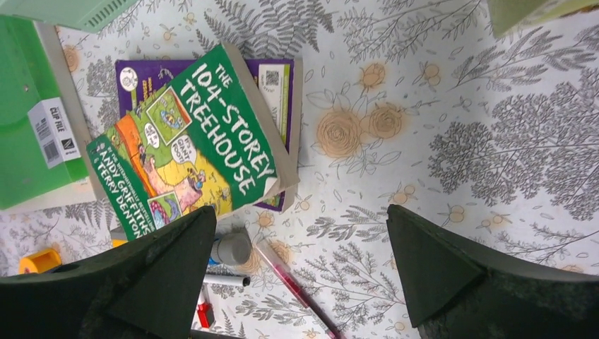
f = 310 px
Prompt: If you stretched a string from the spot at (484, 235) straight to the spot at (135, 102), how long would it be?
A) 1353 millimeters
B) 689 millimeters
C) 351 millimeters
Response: C

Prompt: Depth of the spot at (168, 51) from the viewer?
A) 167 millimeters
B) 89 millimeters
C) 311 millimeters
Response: C

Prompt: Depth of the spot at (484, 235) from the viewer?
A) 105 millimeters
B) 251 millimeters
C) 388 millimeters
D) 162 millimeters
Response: B

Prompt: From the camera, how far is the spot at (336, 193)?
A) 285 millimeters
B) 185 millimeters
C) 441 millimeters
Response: A

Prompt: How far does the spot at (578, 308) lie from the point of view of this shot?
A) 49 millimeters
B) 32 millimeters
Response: A

